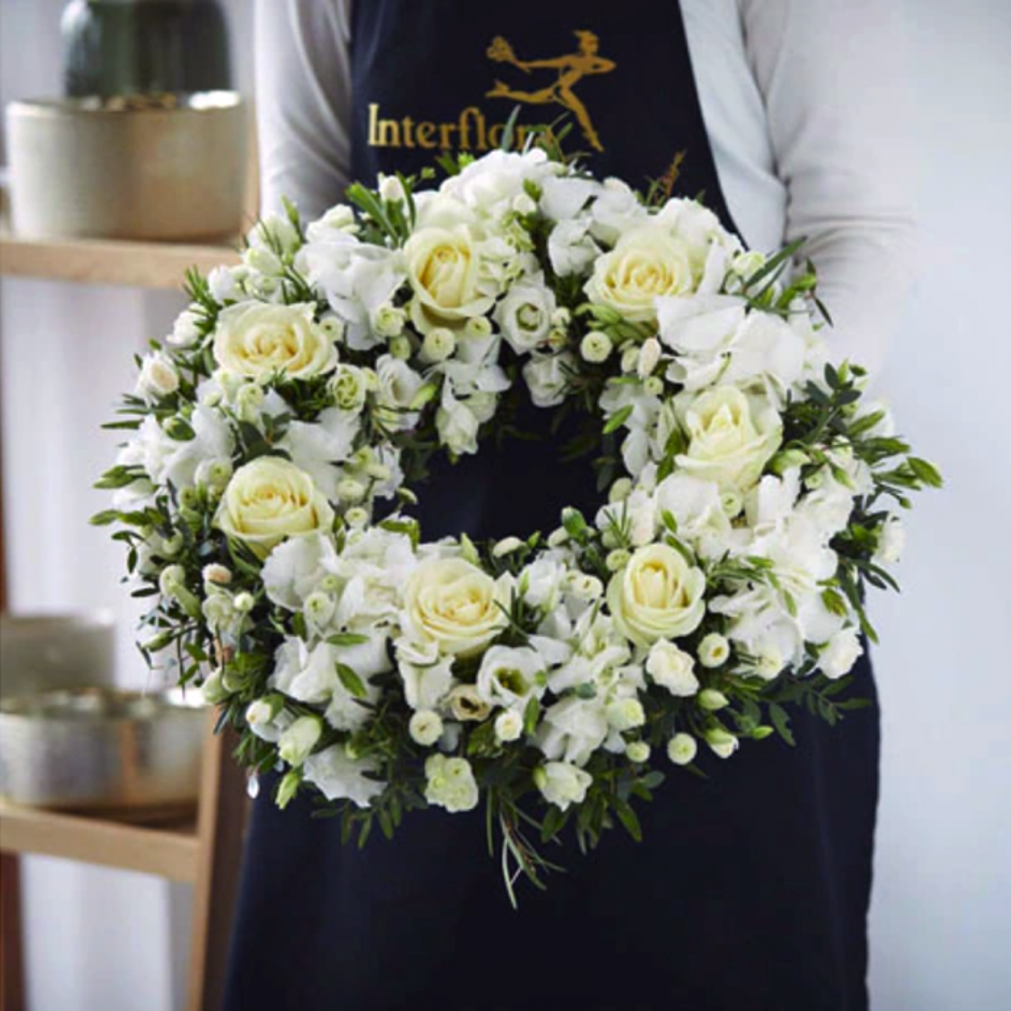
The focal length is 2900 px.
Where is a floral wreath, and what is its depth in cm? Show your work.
Location: (535, 610)
Endpoints: (96, 517), (933, 483)
Apparent span = sqrt((933 - 96)**2 + (517 - 483)**2) = 838 px
Actual span ~ 45.0 cm
Distance from the camera = focal length * actual span / apparent span = 2900 * 45.0 / 838 = 155.7 cm
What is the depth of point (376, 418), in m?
1.61
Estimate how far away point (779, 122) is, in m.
1.89
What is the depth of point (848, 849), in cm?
208.2
